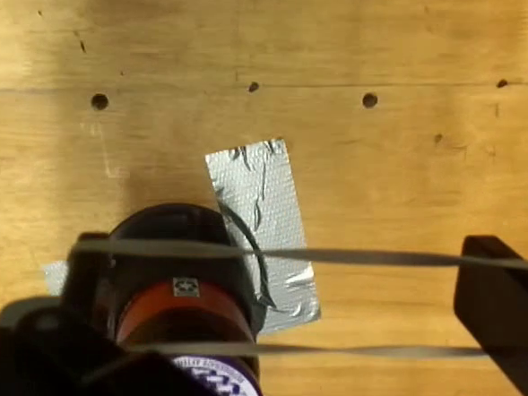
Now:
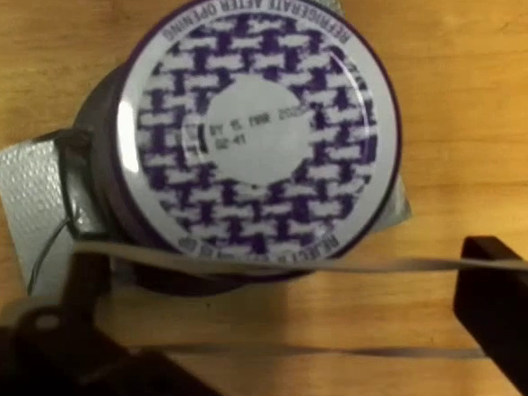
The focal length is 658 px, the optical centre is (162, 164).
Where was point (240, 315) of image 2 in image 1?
hidden
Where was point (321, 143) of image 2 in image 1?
out of view
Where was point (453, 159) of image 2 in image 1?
[354, 286]
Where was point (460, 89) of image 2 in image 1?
[369, 241]
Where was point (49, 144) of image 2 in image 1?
hidden
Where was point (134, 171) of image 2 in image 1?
out of view
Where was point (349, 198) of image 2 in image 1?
out of view
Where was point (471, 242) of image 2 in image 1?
on the gripper
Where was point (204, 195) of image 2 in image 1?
out of view
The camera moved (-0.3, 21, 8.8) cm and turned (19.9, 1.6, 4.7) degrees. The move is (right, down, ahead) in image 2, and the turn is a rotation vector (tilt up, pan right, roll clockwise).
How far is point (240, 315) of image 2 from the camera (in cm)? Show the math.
In image 1: hidden, so can't triangulate
Depth by eye: about 27.6 cm
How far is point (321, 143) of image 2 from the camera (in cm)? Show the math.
In image 1: out of view, so can't triangulate
Depth by eye: about 14.4 cm
